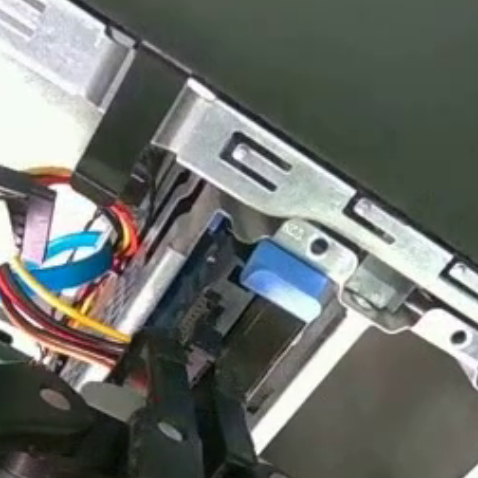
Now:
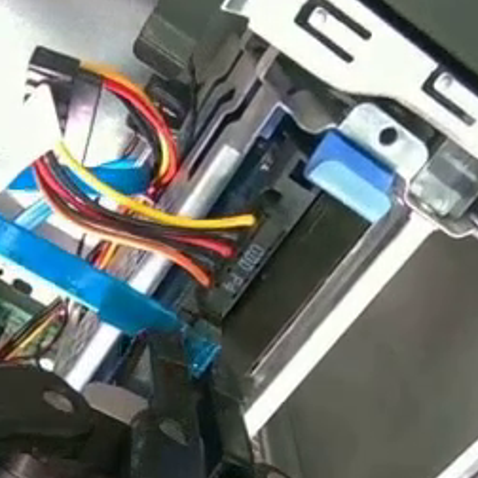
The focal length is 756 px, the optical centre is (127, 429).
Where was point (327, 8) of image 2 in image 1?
[249, 144]
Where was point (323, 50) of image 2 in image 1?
[248, 180]
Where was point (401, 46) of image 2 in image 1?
[320, 176]
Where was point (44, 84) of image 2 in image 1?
[0, 199]
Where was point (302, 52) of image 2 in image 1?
[228, 181]
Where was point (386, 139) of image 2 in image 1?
[317, 248]
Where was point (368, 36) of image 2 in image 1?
[289, 168]
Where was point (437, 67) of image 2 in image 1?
[355, 193]
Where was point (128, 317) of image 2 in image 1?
hidden
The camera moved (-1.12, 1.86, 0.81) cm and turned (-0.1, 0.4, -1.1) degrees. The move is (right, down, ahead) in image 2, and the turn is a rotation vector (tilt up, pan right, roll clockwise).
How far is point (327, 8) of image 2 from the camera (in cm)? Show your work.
Match in image 1: (249, 144)
Lens distortion: too large to triangulate
Depth by eye ≈ 11.6 cm
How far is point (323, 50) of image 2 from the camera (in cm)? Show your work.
Match in image 1: (248, 180)
Lens distortion: small
Without the rotation = (248, 180) rotated by (0.1, -0.4, 1.1) degrees = (247, 181)
Shift in y = 181 - 50 = 131 px
Pixels from centre = 181 - 429 = -248 px
Depth = (focal length · move down - pixels from centre · move ahead) / shift = (756 · 1.86 - (-248) · 0.81) / 131 = (1406.16 - (-200.88)) / 131 = 1607.04 / 131 = 12.3 cm
